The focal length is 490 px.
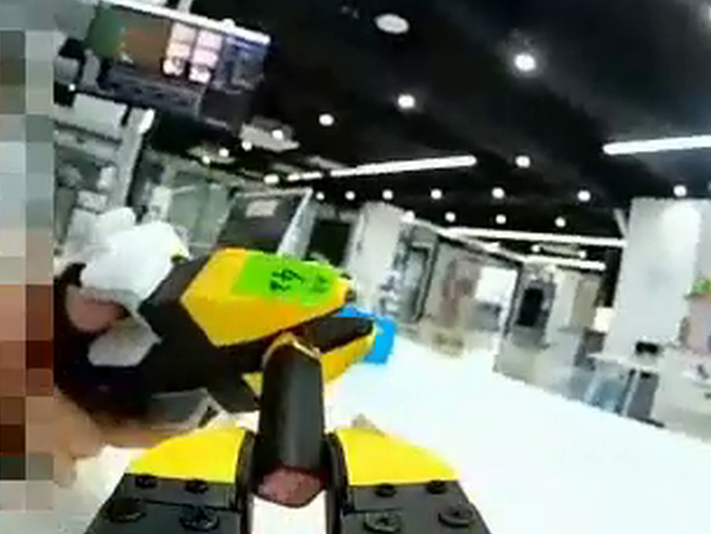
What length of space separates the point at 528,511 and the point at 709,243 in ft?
13.374

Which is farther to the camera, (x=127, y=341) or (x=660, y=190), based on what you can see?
(x=660, y=190)

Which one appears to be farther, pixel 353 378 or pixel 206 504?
pixel 353 378

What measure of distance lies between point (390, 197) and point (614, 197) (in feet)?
9.231

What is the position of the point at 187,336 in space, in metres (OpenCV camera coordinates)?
(-0.053, 0.024, 0.151)

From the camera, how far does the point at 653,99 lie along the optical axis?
3354 millimetres

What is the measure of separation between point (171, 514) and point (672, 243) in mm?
5627

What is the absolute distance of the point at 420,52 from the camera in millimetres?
3783

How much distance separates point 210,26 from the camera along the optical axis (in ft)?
4.929

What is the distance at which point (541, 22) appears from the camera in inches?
117.15

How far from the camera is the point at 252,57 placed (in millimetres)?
1590

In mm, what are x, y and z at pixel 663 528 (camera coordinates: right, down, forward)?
(313, 273, 373)

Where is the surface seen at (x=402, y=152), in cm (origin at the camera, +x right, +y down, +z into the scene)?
(54.3, -129.2, 550.3)

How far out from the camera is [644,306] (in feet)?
15.103

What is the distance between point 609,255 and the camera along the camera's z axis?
5496 millimetres

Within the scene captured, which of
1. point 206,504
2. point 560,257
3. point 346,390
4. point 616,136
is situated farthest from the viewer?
point 560,257

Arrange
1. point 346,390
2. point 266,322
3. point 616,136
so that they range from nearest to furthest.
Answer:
1. point 266,322
2. point 346,390
3. point 616,136

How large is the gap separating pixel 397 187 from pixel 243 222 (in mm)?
4921

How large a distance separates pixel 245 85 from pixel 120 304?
5.349ft

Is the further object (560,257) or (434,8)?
(560,257)

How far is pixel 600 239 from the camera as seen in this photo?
552.0 cm

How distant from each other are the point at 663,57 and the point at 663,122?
93.8 cm

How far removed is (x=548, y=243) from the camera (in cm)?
565.3
